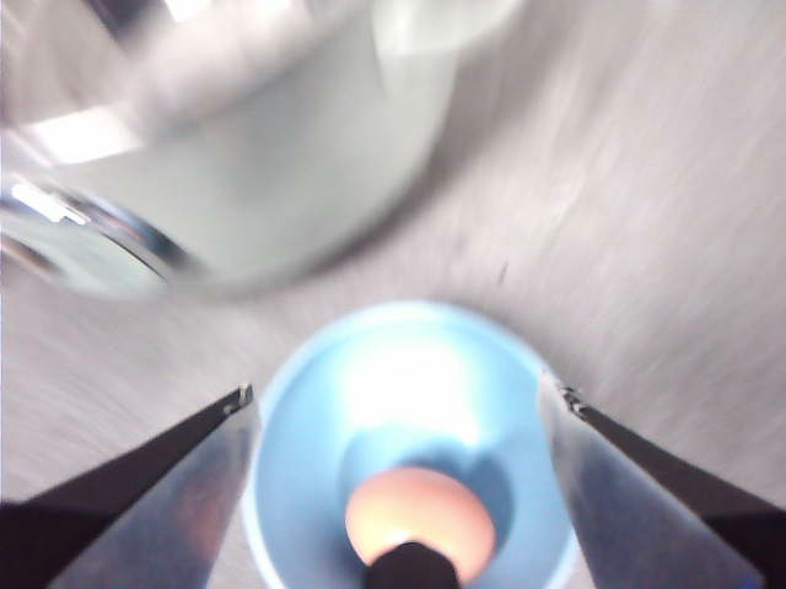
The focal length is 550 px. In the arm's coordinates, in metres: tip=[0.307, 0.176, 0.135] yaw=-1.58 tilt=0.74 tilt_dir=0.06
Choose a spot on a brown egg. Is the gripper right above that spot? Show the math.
Brown egg: pixel (408, 503)
Where the gripper would land: (415, 447)
Error right in the picture: about -0.002 m
Error up in the picture: about -0.024 m
Picture right, in the arm's axes = (cos(yaw), sin(yaw)) = (cos(-1.58), sin(-1.58)) = (-0.009, -1.000)
Picture up, in the arm's axes = (-sin(yaw), cos(yaw)) = (1.000, -0.009)
Move = error right * picture right + error up * picture up = -0.002 * (-0.009, -1.000) + (-0.024) * (1.000, -0.009) = (-0.024, 0.002) m
New position = tip + move = (0.307, 0.176) + (-0.024, 0.002) = (0.283, 0.178) m
Distance to move = sqrt((-0.024)^2 + 0.002^2) = 0.024 m
Lined up (within 0.02 m)? 0.024 >= 0.02, so no
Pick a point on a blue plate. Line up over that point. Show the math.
Blue plate: pixel (405, 383)
Where the gripper would land: (415, 447)
Error right in the picture: about -0.003 m
Error up in the picture: about 0.026 m
Picture right, in the arm's axes = (cos(yaw), sin(yaw)) = (cos(-1.58), sin(-1.58)) = (-0.009, -1.000)
Picture up, in the arm's axes = (-sin(yaw), cos(yaw)) = (1.000, -0.009)
Move = error right * picture right + error up * picture up = -0.003 * (-0.009, -1.000) + 0.026 * (1.000, -0.009) = (0.026, 0.003) m
New position = tip + move = (0.307, 0.176) + (0.026, 0.003) = (0.333, 0.179) m
Distance to move = sqrt(0.026^2 + 0.003^2) = 0.026 m
Already lined up (within 0.02 m)? 0.026 >= 0.02, so no
